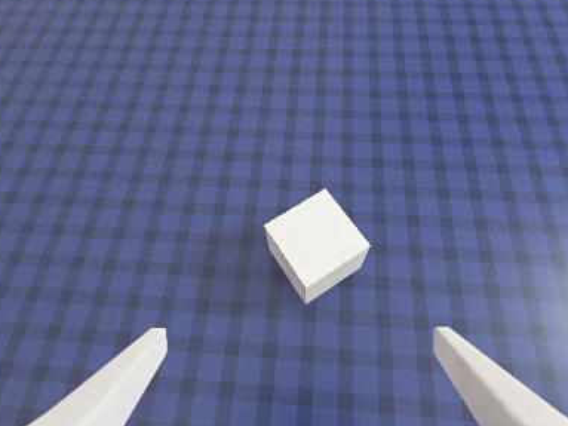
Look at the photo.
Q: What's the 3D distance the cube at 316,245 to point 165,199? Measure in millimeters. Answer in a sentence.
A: It's about 139mm.
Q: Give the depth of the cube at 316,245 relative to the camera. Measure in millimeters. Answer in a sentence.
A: The depth is 233mm.
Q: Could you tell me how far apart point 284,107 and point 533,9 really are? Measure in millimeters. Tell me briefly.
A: Around 282mm.
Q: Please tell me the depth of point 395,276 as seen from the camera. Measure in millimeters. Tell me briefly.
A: 271mm or so.
